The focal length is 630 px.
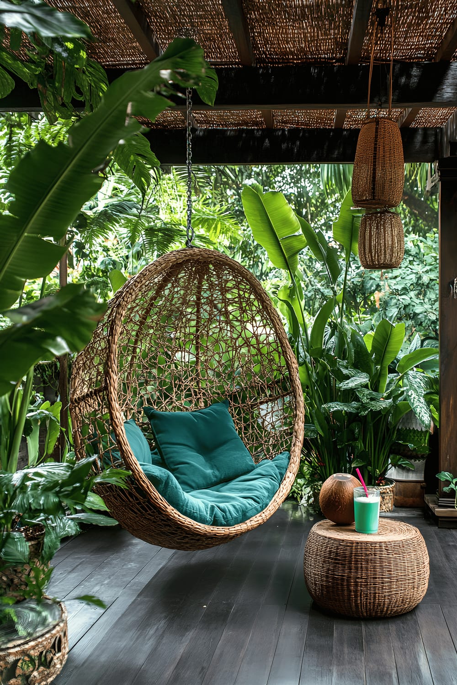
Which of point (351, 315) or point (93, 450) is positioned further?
point (351, 315)

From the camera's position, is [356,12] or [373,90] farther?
[373,90]

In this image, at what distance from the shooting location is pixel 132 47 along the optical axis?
9.27ft

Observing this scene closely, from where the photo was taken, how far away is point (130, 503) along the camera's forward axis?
2.25m

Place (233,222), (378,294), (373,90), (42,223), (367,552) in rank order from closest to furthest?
(42,223) → (367,552) → (373,90) → (233,222) → (378,294)

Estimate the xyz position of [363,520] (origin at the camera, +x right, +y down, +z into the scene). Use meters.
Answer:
(0.54, 0.71, 2.49)

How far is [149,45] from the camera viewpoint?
271 cm

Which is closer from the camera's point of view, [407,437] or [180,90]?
[180,90]

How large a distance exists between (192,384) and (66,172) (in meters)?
2.40

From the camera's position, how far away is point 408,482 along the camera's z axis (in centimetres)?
404

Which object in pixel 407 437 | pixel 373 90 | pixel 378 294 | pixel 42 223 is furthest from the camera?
pixel 378 294

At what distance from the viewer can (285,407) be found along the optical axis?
134 inches

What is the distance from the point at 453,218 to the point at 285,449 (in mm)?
1721

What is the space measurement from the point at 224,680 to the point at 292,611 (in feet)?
1.93

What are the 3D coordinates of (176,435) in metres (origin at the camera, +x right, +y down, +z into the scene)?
(-0.26, 0.46, 3.07)

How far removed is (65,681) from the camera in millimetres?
1961

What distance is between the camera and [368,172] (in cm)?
290

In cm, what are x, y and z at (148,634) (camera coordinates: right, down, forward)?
(-29, 107, 228)

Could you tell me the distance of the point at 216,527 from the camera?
2.39 meters

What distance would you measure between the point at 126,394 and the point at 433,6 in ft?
7.21

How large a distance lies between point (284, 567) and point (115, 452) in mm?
1061

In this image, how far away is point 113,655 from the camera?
2127 millimetres

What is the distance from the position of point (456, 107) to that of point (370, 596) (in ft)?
7.23
